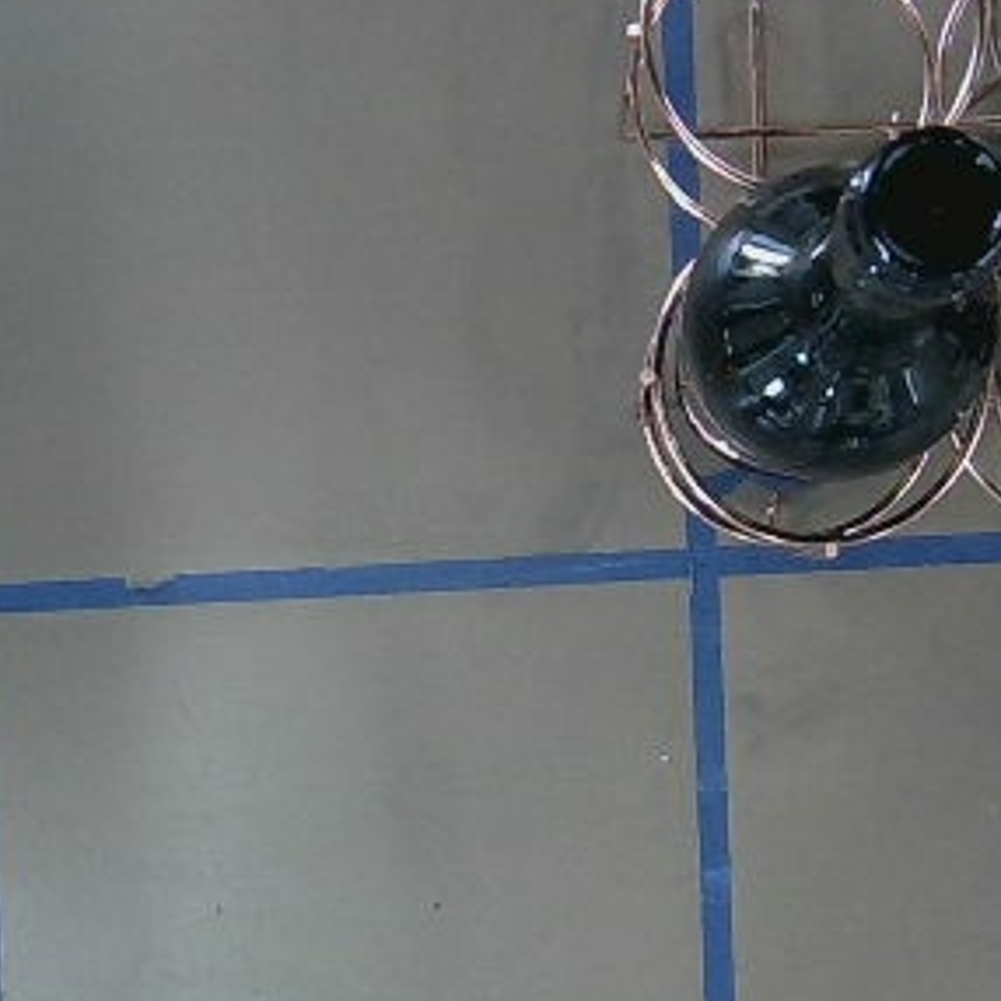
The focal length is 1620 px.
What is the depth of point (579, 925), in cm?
53.4
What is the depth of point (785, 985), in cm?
53.3
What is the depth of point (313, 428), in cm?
52.7
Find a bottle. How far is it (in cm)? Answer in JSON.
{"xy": [876, 253], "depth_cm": 27.2}
